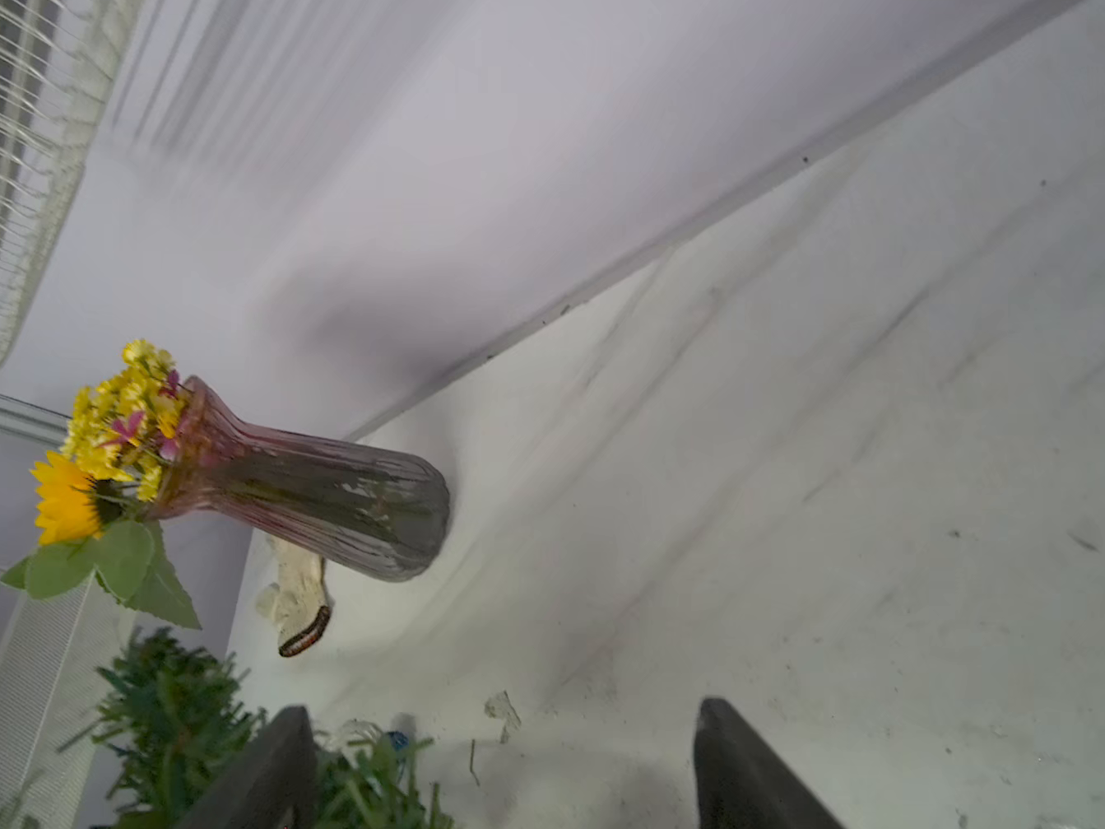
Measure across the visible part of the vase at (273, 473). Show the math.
Physical size ≈ 20.6 cm
Edge pixels: (178, 447), (447, 522)
Size in the image = √((447 - 178)² + (522 - 447)²) = 279 px
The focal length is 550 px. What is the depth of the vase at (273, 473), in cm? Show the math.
Depth = focal length × physical size / size in the image = 550 × 20.6 / 279 = 40.6 cm
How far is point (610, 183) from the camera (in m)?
0.391
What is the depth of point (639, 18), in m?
0.303
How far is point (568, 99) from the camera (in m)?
0.343
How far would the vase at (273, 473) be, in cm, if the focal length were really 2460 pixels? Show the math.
Depth = focal length × physical size / size in the image = 2460 × 20.6 / 279 = 181.6 cm
